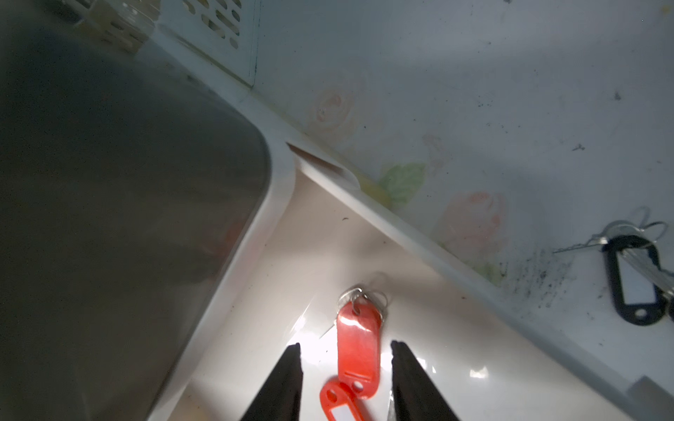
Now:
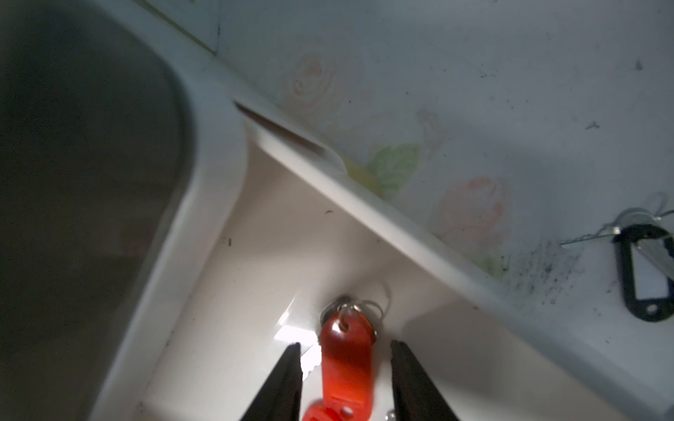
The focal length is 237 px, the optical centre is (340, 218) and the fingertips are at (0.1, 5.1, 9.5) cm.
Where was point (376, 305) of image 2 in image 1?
[383, 294]
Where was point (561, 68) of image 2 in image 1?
[548, 98]
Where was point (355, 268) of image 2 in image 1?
[365, 265]
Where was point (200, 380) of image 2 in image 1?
[236, 359]
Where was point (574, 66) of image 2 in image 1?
[559, 97]
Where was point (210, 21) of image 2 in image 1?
[249, 62]
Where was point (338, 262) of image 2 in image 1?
[351, 260]
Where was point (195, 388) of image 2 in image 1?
[231, 365]
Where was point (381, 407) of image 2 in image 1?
[386, 382]
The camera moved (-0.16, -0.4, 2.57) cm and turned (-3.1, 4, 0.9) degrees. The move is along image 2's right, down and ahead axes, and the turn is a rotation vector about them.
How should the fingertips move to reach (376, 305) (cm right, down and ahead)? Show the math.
In image 1: (383, 294)
Lens distortion: small
With the camera's turn undone = (383, 294) rotated by (3.1, -4, -0.9) degrees = (367, 279)
Shift in y = 279 - 305 = -26 px
Pixels from centre = 279 - 218 = 61 px
Depth = (focal length * move down - pixels from centre * move ahead) / shift = (237 * (-0.4) - 61 * 2.57) / (-26) = (-94.8 - 156.77) / (-26) = -251.57 / (-26) = 9.7 cm
Right of the camera: about 1.5 cm
Down from the camera: about 3.3 cm
From the fingertips = (right, down, depth) - fingertips = (1.5, 3.3, 9.7) - (0.1, 5.1, 9.5) = (1.4, -1.8, 0.2) cm
Is that point where the fingertips would close? maybe
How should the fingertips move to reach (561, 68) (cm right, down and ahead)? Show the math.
In image 1: (548, 98)
Lens distortion: small
With the camera's turn undone = (548, 98) rotated by (3.1, -4, -0.9) degrees = (524, 86)
Shift in x = 524 - 561 = -37 px
Pixels from centre = 524 - 340 = 184 px
Depth = (focal length * move right - pixels from centre * move ahead) / shift = (237 * (-0.16) - 184 * 2.57) / (-37) = (-37.92 - 472.88) / (-37) = -510.8 / (-37) = 13.8 cm
Right of the camera: about 12.9 cm
Down from the camera: about -8.2 cm
From the fingertips = (right, down, depth) - fingertips = (12.9, -8.2, 13.8) - (0.1, 5.1, 9.5) = (12.8, -13.3, 4.3) cm
Is that point where the fingertips would close? no
